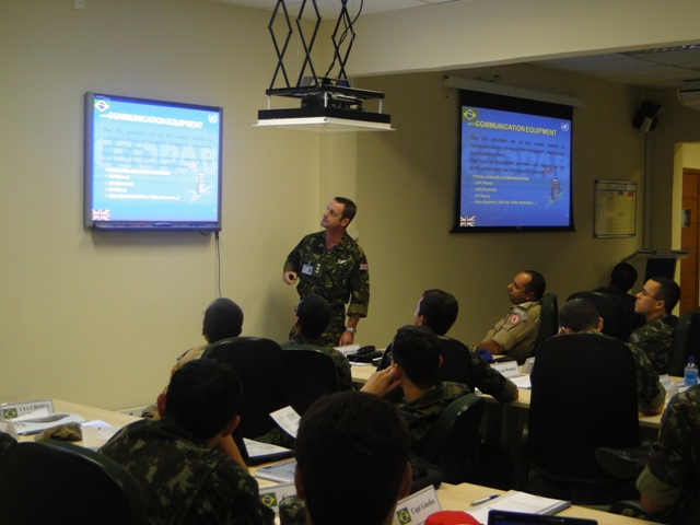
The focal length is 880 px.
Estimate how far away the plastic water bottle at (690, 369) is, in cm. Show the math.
Endpoints: (691, 356), (691, 386)
Actual size ≈ 14.9 cm
Size in pixels = 386 − 356 = 30 px
Depth = focal length × actual size ÷ size in pixels = 880 × 14.9 ÷ 30 = 437.1 cm
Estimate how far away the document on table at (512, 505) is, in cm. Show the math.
Endpoints: (472, 515), (568, 501)
Actual size ≈ 27.1 cm
Size in pixels = √((568 − 472)² + (515 − 501)²) = 97 px
Depth = focal length × actual size ÷ size in pixels = 880 × 27.1 ÷ 97 = 245.9 cm
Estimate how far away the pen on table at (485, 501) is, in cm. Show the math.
Endpoints: (470, 505), (499, 494)
Actual size ≈ 9.1 cm
Size in pixels = √((499 − 470)² + (505 − 494)²) = 31 px
Depth = focal length × actual size ÷ size in pixels = 880 × 9.1 ÷ 31 = 258.3 cm
